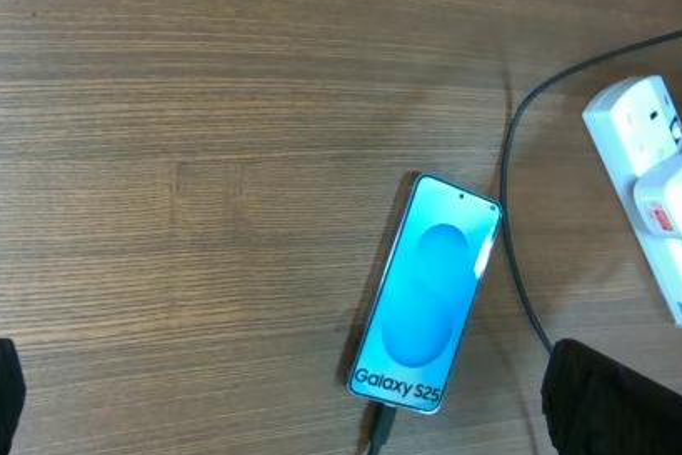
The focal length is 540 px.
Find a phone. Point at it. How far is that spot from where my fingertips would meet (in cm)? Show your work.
Where the fingertips would meet: at (283, 368), depth ≈ 9.5 cm
Phone: at (446, 235), depth ≈ 35.1 cm
Forward = object depth - fingertip depth = 35.1 - 9.5 = 25.6 cm
Right of the fingertips ≈ 10.3 cm
Down from the fingertips ≈ 0.4 cm
Distance = √(forward² + right² + down²) = √(25.6² + 10.3² + 0.4²) = 27.6 cm
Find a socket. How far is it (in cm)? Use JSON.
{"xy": [631, 117], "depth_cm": 37.5}
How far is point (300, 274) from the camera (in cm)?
33.0
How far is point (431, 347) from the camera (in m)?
0.35
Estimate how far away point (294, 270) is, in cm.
32.8
